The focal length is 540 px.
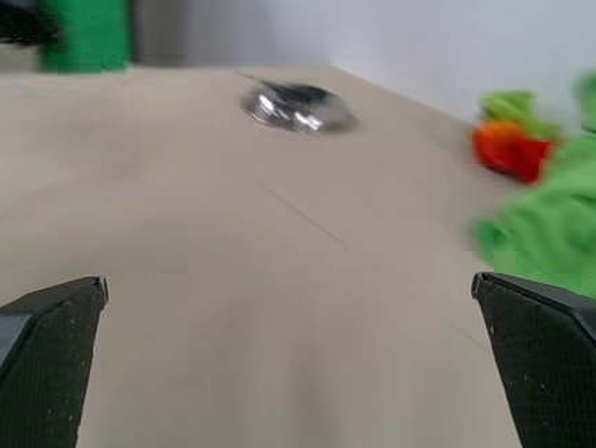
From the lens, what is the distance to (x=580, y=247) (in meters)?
0.42

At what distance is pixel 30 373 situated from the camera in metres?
0.07

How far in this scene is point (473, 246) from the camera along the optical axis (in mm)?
459

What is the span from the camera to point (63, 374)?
0.258ft

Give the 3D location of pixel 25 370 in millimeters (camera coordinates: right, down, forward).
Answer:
(-35, 19, 66)

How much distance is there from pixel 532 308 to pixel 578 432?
0.063 feet

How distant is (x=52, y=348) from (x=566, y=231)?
0.43 m

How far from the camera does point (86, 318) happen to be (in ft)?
0.30

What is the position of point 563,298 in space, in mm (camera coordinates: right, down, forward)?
(39, 11, 81)

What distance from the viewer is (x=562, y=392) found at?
7.5cm

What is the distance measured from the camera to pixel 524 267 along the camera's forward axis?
43.1cm

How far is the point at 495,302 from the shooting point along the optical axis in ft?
0.32

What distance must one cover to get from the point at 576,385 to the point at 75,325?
75 millimetres

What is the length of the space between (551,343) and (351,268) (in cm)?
31.8

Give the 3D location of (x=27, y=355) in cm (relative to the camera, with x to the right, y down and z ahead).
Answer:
(-3.5, 1.7, 6.7)

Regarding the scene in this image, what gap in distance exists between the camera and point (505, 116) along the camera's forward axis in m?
0.61
